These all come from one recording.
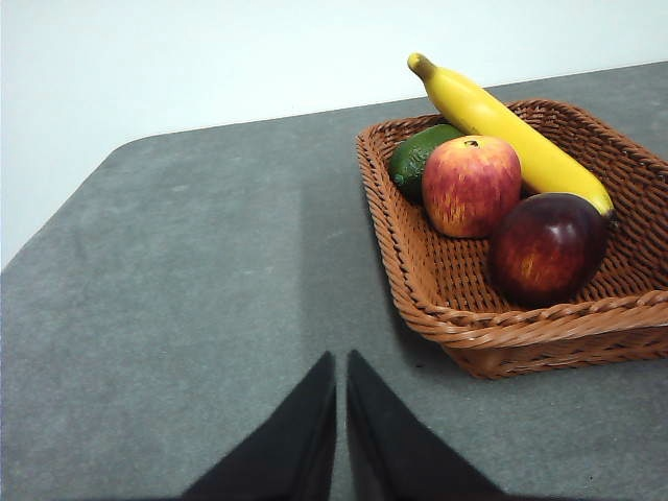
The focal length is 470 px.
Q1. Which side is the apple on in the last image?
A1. right

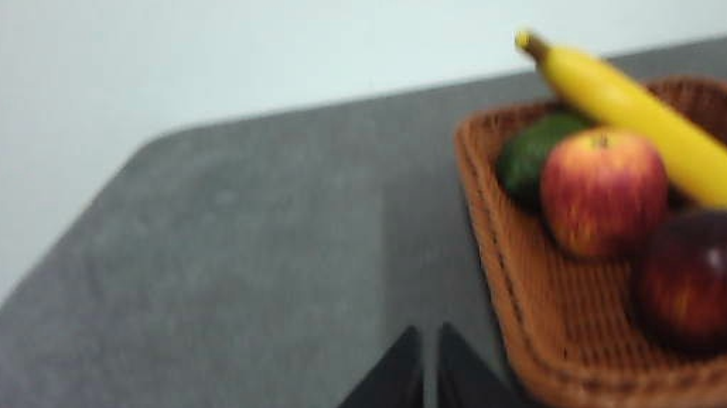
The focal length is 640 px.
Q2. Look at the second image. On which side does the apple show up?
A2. right

